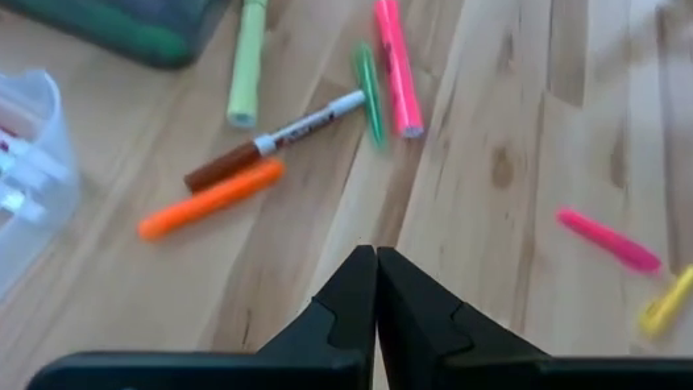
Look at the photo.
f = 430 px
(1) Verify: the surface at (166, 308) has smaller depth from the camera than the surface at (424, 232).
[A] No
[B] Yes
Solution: [B] Yes
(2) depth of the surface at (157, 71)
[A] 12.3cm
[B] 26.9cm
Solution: [B] 26.9cm
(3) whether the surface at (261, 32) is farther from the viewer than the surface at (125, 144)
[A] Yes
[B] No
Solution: [A] Yes
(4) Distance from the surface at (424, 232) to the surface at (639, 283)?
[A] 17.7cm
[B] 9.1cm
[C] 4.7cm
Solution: [A] 17.7cm
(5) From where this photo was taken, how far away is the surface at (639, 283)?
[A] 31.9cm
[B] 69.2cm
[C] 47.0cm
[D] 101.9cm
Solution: [A] 31.9cm
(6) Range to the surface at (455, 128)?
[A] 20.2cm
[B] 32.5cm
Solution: [B] 32.5cm
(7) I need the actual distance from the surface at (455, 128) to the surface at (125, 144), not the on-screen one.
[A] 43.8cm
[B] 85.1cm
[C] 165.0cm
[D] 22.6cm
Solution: [D] 22.6cm
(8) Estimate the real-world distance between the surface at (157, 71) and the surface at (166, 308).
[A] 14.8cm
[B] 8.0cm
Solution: [A] 14.8cm
